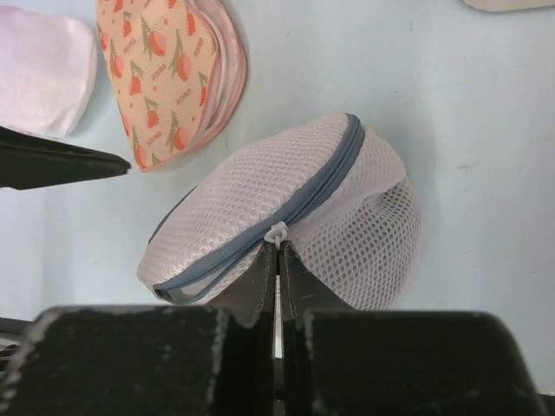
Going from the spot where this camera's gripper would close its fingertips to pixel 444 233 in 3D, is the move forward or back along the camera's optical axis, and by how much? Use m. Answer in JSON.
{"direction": "forward", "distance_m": 0.116}

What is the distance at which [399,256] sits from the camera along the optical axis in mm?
182

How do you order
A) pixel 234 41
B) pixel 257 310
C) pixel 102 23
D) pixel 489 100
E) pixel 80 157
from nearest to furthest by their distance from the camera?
pixel 257 310 < pixel 80 157 < pixel 489 100 < pixel 234 41 < pixel 102 23

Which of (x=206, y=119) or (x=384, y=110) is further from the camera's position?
(x=206, y=119)

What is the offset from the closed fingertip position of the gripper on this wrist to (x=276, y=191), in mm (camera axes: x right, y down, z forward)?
(-1, -25, 3)

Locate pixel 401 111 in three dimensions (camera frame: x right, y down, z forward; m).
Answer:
(0.102, -0.084, 0.285)

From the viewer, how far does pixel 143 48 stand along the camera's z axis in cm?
40.1

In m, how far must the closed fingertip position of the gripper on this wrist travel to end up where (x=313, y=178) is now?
0.04

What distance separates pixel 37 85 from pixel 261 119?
1.050 feet

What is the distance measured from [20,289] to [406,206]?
2.227 ft

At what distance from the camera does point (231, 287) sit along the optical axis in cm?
9.2

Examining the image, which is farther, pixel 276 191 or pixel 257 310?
pixel 276 191

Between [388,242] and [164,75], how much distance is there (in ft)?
1.12

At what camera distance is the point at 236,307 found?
0.08 metres

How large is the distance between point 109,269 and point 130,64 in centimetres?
27.2

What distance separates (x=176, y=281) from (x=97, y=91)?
0.45m

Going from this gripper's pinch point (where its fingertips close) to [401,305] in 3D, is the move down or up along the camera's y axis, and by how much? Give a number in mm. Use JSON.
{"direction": "down", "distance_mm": 62}

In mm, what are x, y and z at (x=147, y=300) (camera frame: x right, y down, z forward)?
(-169, 114, 427)

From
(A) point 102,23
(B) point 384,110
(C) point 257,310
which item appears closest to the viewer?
(C) point 257,310

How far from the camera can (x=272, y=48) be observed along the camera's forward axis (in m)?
0.35

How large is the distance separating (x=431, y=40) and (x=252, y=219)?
0.774ft

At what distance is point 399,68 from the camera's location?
28.8 cm

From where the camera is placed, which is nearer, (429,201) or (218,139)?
(429,201)

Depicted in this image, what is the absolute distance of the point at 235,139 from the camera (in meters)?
0.37

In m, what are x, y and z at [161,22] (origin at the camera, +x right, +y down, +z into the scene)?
(-0.138, -0.216, 0.387)

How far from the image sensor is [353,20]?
0.31 meters

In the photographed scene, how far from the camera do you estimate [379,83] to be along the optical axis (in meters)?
0.30
